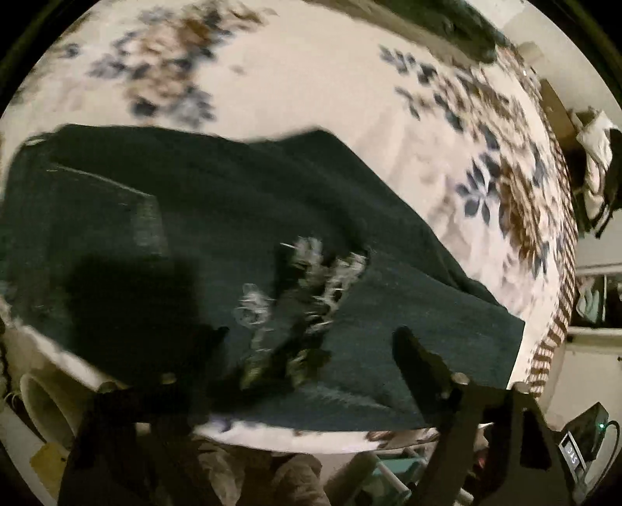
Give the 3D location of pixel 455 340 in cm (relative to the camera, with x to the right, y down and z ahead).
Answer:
(13.3, 7.2, 18.5)

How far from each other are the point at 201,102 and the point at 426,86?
22.9 cm

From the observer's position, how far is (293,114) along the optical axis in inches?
5.85

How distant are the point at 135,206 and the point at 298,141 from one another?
0.121 metres

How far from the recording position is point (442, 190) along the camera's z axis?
0.632ft

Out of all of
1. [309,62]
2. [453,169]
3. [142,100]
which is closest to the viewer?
[142,100]

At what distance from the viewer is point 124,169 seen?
0.115 meters

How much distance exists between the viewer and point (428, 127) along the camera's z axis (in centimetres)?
18.5

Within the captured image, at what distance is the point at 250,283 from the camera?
146mm

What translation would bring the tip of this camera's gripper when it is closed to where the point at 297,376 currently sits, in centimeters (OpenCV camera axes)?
(-1.1, 4.4, 2.1)

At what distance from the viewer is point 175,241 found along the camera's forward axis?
133 millimetres

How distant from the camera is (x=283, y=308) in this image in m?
0.151

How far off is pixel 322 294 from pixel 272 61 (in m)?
0.195

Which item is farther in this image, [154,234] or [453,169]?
[453,169]

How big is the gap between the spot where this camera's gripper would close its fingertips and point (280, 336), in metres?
0.032

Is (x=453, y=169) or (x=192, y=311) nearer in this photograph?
(x=192, y=311)

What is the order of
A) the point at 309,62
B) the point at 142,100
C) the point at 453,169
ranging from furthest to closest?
the point at 453,169
the point at 309,62
the point at 142,100

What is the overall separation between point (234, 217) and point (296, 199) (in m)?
0.041

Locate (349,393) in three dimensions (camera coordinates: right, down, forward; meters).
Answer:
(0.028, 0.100, 0.162)

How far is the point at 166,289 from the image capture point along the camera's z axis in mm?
131

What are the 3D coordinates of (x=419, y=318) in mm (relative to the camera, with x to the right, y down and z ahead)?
(86, 44, 175)

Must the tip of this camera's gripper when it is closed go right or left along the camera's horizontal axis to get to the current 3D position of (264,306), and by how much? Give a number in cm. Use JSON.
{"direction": "left", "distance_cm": 3.1}

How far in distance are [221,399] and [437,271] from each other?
0.196 meters

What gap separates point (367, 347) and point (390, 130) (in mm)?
176

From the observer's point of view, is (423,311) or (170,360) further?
(423,311)

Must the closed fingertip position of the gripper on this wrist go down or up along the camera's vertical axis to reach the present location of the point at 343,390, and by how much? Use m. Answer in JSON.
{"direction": "down", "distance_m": 0.061}

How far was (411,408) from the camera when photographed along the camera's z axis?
0.574 feet
